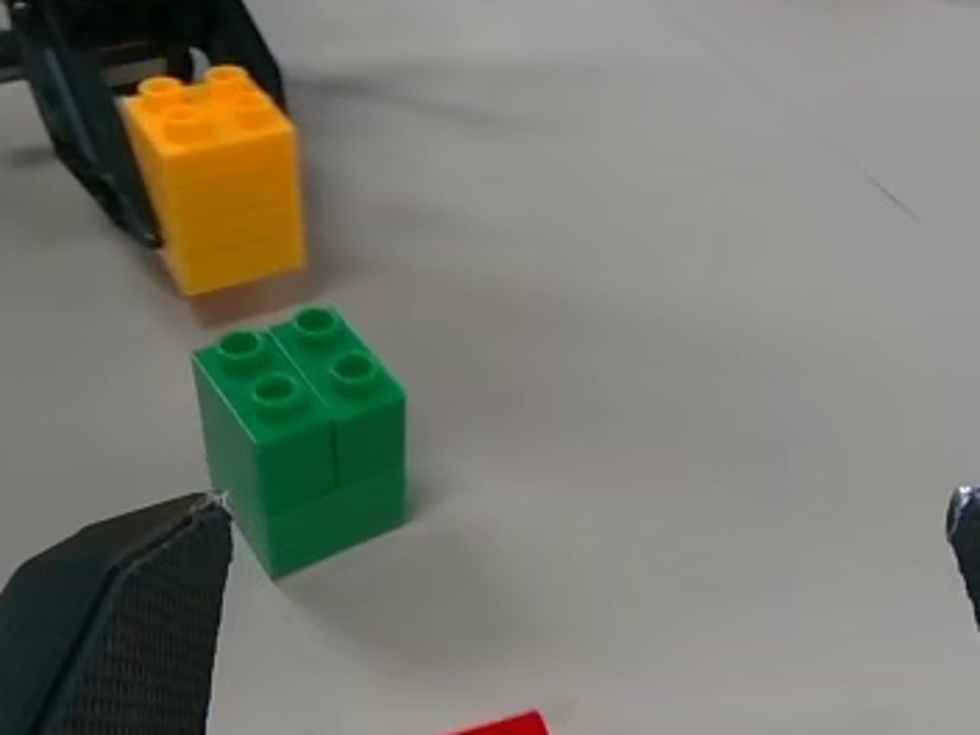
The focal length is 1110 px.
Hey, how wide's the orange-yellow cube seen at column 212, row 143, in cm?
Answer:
3.5 cm
